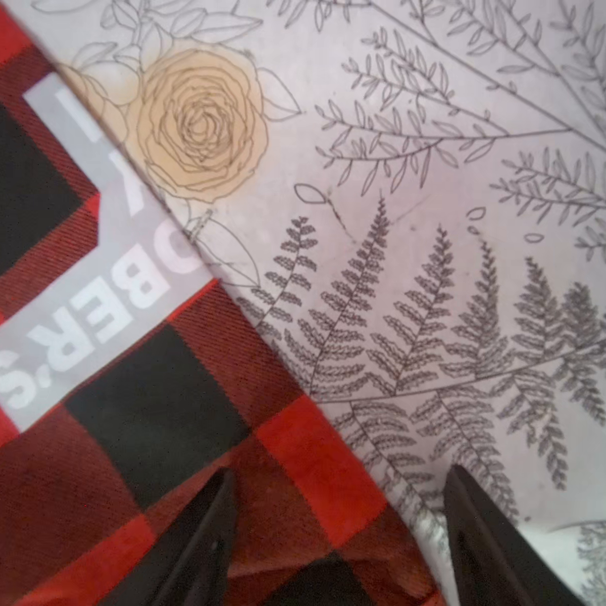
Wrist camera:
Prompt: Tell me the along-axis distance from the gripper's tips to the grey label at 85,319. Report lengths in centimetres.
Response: About 2.4cm, forward only.

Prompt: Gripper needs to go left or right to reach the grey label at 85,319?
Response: Going by the photo, left.

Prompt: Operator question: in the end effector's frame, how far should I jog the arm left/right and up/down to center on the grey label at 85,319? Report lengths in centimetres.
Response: Shift 7.3cm to the left and 3.7cm up.

